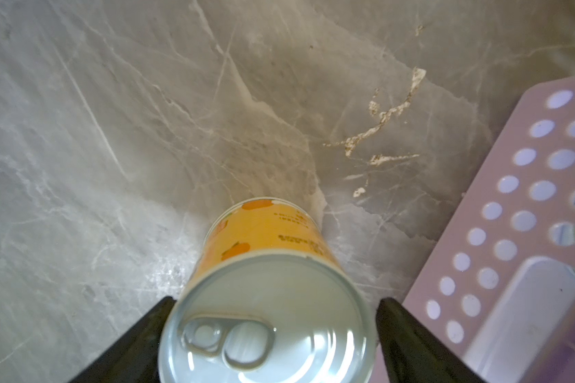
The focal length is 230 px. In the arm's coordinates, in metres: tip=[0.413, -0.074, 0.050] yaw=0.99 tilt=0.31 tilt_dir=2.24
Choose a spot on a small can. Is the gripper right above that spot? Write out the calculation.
Small can: pixel (270, 325)
Where the gripper would land: (274, 310)
Offset right in the picture ≈ -0.003 m
Offset up in the picture ≈ 0.005 m (as if seen from straight overhead; perspective puts the point's pixel below the landing spot)
Picture right, in the arm's axes = (cos(yaw), sin(yaw)) = (cos(0.99), sin(0.99)) = (0.549, 0.836)
Picture up, in the arm's axes = (-sin(yaw), cos(yaw)) = (-0.836, 0.549)
Move = offset right · picture right + offset up · picture up = -0.003 · (0.549, 0.836) + 0.005 · (-0.836, 0.549) = (-0.006, 0.000) m
New position = tip + move = (0.413, -0.074) + (-0.006, 0.000) = (0.407, -0.074) m
Length of the move = √((-0.006)² + 0.000²) = 0.006 m
Lined up (within 0.02 m)? 0.006 < 0.02, so yes
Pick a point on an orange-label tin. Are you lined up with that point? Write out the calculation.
Orange-label tin: pixel (254, 235)
Where the gripper would land: (274, 310)
Offset right in the picture ≈ -0.008 m
Offset up in the picture ≈ 0.032 m
Picture right, in the arm's axes = (cos(yaw), sin(yaw)) = (cos(0.99), sin(0.99)) = (0.549, 0.836)
Picture up, in the arm's axes = (-sin(yaw), cos(yaw)) = (-0.836, 0.549)
Move = offset right · picture right + offset up · picture up = -0.008 · (0.549, 0.836) + 0.032 · (-0.836, 0.549) = (-0.031, 0.011) m
New position = tip + move = (0.413, -0.074) + (-0.031, 0.011) = (0.382, -0.063) m
Length of the move = √((-0.031)² + 0.011²) = 0.033 m
Lined up (within 0.02 m)? 0.033 ≥ 0.02, so no
